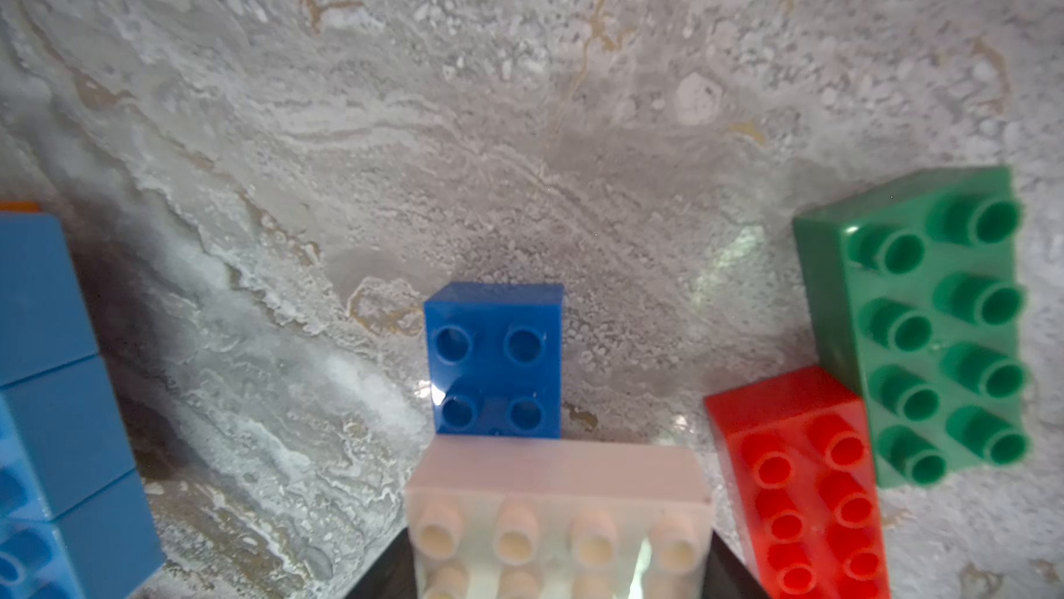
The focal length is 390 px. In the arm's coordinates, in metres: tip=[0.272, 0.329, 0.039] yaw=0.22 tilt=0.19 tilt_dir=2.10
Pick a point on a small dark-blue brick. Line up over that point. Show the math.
Small dark-blue brick: at (494, 358)
Where the gripper would land: (554, 550)
Error right in the picture ≈ -0.015 m
Error up in the picture ≈ 0.042 m
Picture right, in the arm's axes = (cos(yaw), sin(yaw)) = (cos(0.22), sin(0.22)) = (0.976, 0.218)
Picture up, in the arm's axes = (-sin(yaw), cos(yaw)) = (-0.218, 0.976)
Move = error right · picture right + error up · picture up = -0.015 · (0.976, 0.218) + 0.042 · (-0.218, 0.976) = (-0.024, 0.038) m
Target = tip + move = (0.272, 0.329) + (-0.024, 0.038) = (0.248, 0.367) m
Distance to move = √((-0.024)² + 0.038²) = 0.045 m
Already lined up (within 0.02 m)? 0.045 ≥ 0.02, so no
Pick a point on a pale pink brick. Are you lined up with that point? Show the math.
Pale pink brick: at (560, 485)
Where the gripper would land: (554, 550)
Error right in the picture ≈ 0.002 m
Error up in the picture ≈ 0.021 m
Picture right, in the arm's axes = (cos(yaw), sin(yaw)) = (cos(0.22), sin(0.22)) = (0.976, 0.218)
Picture up, in the arm's axes = (-sin(yaw), cos(yaw)) = (-0.218, 0.976)
Move = error right · picture right + error up · picture up = 0.002 · (0.976, 0.218) + 0.021 · (-0.218, 0.976) = (-0.003, 0.021) m
Target = tip + move = (0.272, 0.329) + (-0.003, 0.021) = (0.269, 0.350) m
Distance to move = √((-0.003)² + 0.021²) = 0.021 m
Lined up (within 0.02 m)? 0.021 ≥ 0.02, so no
